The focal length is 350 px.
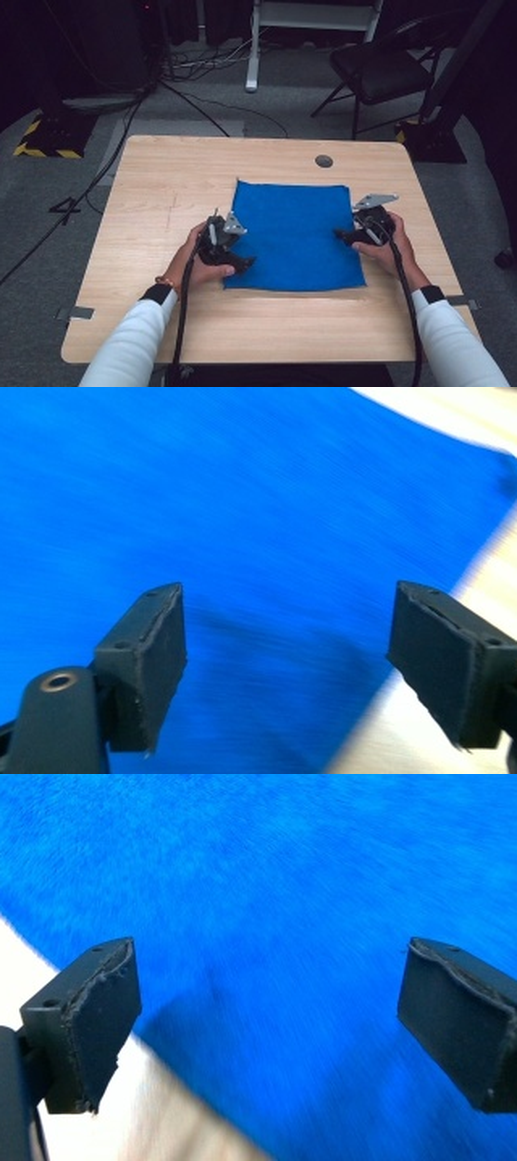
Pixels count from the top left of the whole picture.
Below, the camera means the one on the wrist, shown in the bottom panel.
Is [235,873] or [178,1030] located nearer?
[178,1030]

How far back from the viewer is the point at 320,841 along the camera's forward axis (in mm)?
165

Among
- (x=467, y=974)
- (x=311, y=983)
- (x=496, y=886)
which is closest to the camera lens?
(x=467, y=974)

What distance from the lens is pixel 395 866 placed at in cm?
16.1

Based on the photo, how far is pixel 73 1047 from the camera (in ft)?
0.23

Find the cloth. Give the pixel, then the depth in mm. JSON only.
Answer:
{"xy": [291, 895], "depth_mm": 153}

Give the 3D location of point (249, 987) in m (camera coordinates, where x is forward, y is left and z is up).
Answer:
(0.136, 0.004, -0.008)

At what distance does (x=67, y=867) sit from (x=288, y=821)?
106mm

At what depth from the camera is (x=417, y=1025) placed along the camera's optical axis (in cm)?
9.8

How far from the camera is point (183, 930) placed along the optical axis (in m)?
0.14

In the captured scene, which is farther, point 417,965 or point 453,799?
point 453,799

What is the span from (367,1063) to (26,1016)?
105mm

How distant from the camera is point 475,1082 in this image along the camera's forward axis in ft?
0.26

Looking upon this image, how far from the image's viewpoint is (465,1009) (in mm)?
80

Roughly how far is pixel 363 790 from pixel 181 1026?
147 mm

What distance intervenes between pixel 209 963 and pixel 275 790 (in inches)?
3.91

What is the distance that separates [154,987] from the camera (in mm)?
132

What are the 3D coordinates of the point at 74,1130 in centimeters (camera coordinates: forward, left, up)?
(11.3, 6.1, -5.4)
